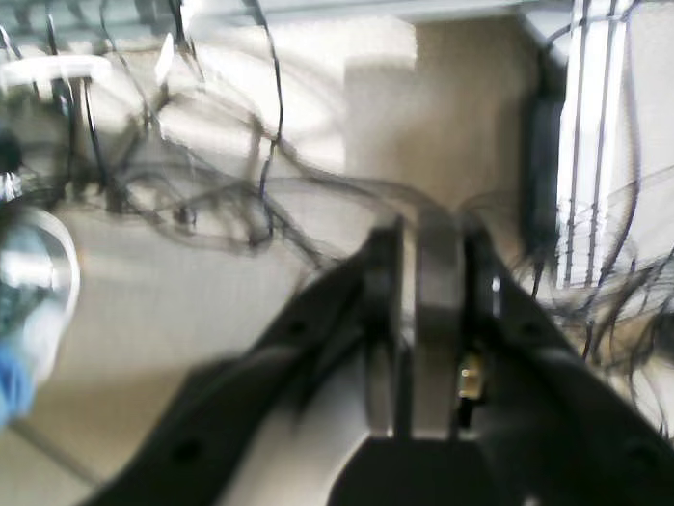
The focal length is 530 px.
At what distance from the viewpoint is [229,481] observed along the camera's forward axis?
59mm

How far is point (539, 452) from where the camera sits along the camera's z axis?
2.83 inches

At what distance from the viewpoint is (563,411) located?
0.065 m

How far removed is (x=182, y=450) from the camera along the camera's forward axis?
6.5cm

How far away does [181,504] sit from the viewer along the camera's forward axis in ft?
0.184

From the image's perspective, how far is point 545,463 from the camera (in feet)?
0.230

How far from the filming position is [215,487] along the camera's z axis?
58 mm

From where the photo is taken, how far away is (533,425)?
74 millimetres
